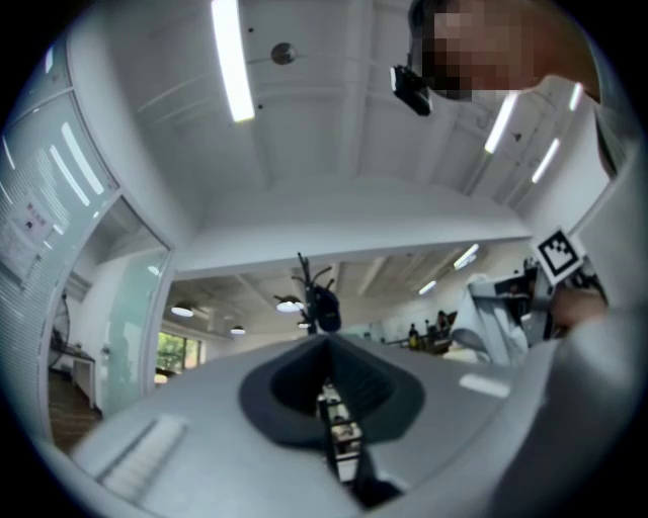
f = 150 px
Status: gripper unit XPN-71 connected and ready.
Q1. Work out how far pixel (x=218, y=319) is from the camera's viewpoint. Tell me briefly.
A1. Roughly 3.8 m from the viewpoint.

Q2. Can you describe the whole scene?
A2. The wide, round-edged view shows a white room with long ceiling lights and a glass partition with a doorway on the left. A pale surface fills the lower part, with a dark angular shape in the middle. A person with a pixelated face is at the right, wearing something dark on their head.

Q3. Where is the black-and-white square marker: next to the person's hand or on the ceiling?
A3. Next to the person's hand

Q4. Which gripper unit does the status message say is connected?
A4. XPN-71

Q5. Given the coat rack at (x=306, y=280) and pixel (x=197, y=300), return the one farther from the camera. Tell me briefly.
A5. Pixel (x=197, y=300), by depth.

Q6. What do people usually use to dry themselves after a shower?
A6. A towel

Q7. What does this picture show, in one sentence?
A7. A fisheye view looking across a pale surface in a bright indoor room, with a person whose face is blurred out leaning in at the upper right.

